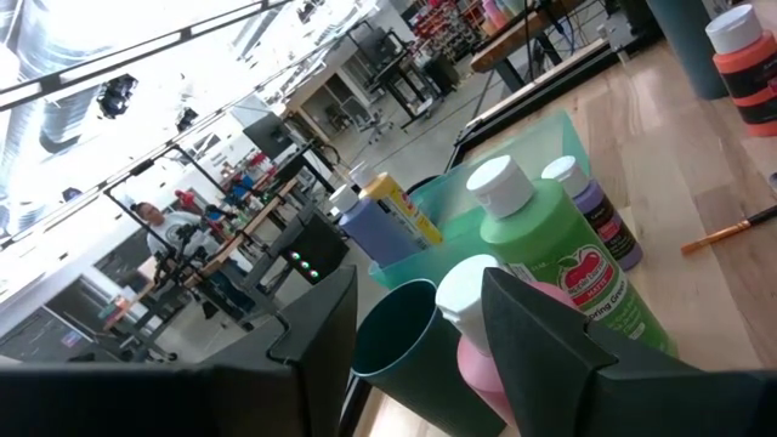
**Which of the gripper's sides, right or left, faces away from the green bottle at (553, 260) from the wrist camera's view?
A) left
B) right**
A)

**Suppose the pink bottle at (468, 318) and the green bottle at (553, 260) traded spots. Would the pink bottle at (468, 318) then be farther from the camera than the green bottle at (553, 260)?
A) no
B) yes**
B)

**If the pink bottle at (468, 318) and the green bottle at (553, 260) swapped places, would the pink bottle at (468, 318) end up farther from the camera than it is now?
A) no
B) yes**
B)

